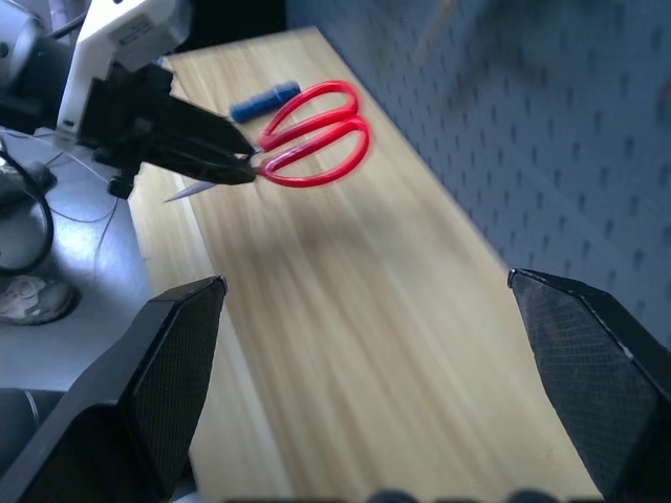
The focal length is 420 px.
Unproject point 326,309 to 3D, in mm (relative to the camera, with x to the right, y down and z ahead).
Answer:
(-5, 44, 318)

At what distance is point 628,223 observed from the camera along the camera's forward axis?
0.25 m

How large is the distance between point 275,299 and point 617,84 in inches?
10.17

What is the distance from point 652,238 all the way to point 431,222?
167 mm

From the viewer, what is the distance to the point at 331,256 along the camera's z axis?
0.35 m

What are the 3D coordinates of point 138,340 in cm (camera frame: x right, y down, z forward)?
(-3.3, 1.5, 7.0)

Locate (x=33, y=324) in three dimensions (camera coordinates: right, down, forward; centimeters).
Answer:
(-71.6, 17.1, 96.9)

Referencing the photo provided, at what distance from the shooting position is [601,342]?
0.07 metres

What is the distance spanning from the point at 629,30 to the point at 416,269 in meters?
0.20

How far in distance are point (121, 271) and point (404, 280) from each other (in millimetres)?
964

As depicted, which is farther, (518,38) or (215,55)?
(215,55)

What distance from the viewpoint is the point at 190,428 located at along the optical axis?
79mm

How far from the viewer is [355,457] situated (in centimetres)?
26.1

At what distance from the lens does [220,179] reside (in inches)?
11.38

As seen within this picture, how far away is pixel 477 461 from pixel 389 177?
254mm

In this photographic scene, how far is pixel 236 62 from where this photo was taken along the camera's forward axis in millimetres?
524

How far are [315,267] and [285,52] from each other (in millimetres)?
340

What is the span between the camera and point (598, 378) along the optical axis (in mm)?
71

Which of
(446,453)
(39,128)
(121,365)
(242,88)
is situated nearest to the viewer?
(121,365)

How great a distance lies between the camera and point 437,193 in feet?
1.30

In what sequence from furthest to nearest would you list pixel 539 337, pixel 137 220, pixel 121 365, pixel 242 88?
pixel 242 88, pixel 137 220, pixel 539 337, pixel 121 365

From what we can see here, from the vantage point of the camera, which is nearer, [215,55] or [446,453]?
[446,453]

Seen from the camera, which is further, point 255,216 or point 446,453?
point 255,216
